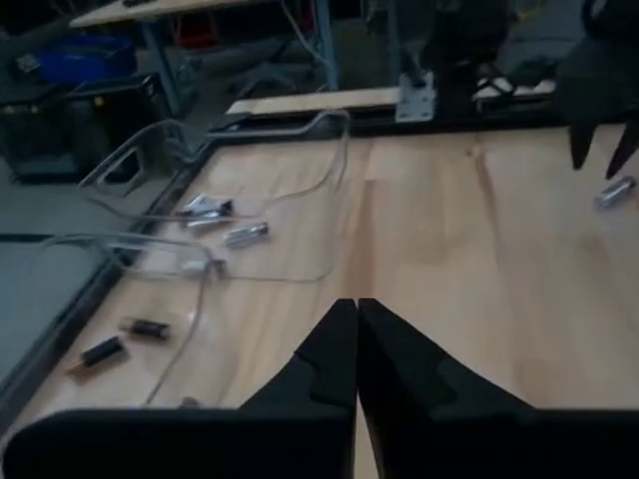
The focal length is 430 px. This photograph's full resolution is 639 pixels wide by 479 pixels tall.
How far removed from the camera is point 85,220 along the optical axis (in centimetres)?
226.5

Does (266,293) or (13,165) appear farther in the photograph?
(13,165)

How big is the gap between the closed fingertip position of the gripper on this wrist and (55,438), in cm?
8.1

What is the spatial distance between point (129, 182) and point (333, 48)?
285.1 cm

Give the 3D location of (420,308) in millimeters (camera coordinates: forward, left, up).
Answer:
(371, -86, -59)

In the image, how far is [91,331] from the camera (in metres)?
0.41

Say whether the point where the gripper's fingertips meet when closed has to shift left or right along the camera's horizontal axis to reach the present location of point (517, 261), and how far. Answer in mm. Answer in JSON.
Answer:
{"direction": "right", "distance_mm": 173}

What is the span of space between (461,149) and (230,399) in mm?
423

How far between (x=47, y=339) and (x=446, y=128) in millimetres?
539

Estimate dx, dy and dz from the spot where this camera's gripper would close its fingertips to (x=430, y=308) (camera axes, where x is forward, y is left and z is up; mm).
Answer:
(260, -86, -39)

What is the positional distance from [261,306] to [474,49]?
16.00 inches

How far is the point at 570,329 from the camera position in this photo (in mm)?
331

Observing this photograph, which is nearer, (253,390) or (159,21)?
(253,390)

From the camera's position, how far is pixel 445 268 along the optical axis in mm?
403

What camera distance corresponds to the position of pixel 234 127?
705 mm

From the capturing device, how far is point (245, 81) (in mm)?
3459

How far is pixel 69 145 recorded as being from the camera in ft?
8.58

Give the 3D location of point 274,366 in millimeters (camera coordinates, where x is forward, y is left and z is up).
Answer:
(346, 36, -102)

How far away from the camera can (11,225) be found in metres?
2.34

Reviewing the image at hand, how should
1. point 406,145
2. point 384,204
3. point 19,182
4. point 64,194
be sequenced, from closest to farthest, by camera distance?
point 384,204 < point 406,145 < point 64,194 < point 19,182

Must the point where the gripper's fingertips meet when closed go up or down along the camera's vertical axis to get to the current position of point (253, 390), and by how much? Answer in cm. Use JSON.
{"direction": "down", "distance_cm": 9.7}

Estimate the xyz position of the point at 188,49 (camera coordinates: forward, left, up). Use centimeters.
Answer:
(348.2, 106.7, 154.1)

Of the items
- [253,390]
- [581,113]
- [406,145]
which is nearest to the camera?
[253,390]

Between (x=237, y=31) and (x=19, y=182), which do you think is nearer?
(x=19, y=182)

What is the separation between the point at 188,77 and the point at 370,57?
4.935ft

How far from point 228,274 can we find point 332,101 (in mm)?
425

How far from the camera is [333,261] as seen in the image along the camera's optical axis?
0.43m
